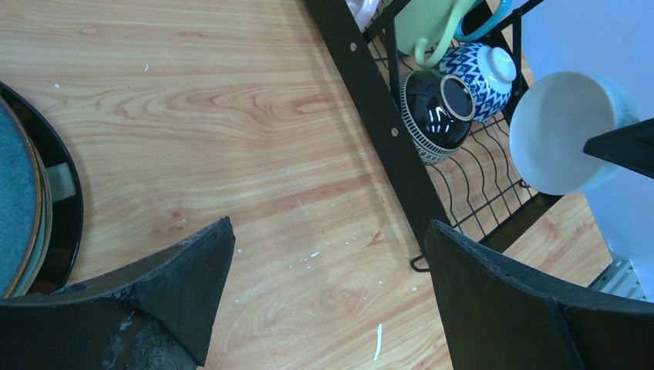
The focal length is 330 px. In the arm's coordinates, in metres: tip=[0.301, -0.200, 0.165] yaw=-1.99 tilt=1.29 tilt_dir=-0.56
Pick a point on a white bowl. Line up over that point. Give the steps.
White bowl: pixel (573, 107)
Going straight down, the gripper lands at: (241, 267)
Error right in the image: about 0.238 m
Error up in the image: about 0.139 m
Image right, in the arm's axes = (cos(yaw), sin(yaw)) = (cos(-1.99), sin(-1.99)) = (-0.407, -0.913)
Image up, in the arm's axes = (-sin(yaw), cos(yaw)) = (0.913, -0.407)
Move = error right * image right + error up * image up = 0.238 * (-0.407, -0.913) + 0.139 * (0.913, -0.407) = (0.030, -0.274) m
New position = tip + move = (0.301, -0.200) + (0.030, -0.274) = (0.331, -0.474) m
Distance to move = sqrt(0.030^2 + (-0.274)^2) = 0.276 m
Lined up to begin with (within 0.02 m)? 0.276 >= 0.02, so no
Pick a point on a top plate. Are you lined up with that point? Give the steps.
Top plate: pixel (19, 175)
Going straight down, the gripper lands at: (241, 267)
Error right in the image: about -0.139 m
Error up in the image: about 0.031 m
Image right, in the arm's axes = (cos(yaw), sin(yaw)) = (cos(-1.99), sin(-1.99)) = (-0.407, -0.913)
Image up, in the arm's axes = (-sin(yaw), cos(yaw)) = (0.913, -0.407)
Move = error right * image right + error up * image up = -0.139 * (-0.407, -0.913) + 0.031 * (0.913, -0.407) = (0.085, 0.114) m
New position = tip + move = (0.301, -0.200) + (0.085, 0.114) = (0.386, -0.086) m
Distance to move = sqrt(0.085^2 + 0.114^2) = 0.142 m
Lined up (within 0.02 m)? 0.142 >= 0.02, so no
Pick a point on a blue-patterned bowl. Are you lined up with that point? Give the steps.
Blue-patterned bowl: pixel (480, 63)
Going straight down, the gripper lands at: (241, 267)
Error right in the image: about 0.257 m
Error up in the image: about 0.268 m
Image right, in the arm's axes = (cos(yaw), sin(yaw)) = (cos(-1.99), sin(-1.99)) = (-0.407, -0.913)
Image up, in the arm's axes = (-sin(yaw), cos(yaw)) = (0.913, -0.407)
Move = error right * image right + error up * image up = 0.257 * (-0.407, -0.913) + 0.268 * (0.913, -0.407) = (0.140, -0.344) m
New position = tip + move = (0.301, -0.200) + (0.140, -0.344) = (0.441, -0.544) m
Distance to move = sqrt(0.140^2 + (-0.344)^2) = 0.371 m
Lined up (within 0.02 m)? 0.371 >= 0.02, so no
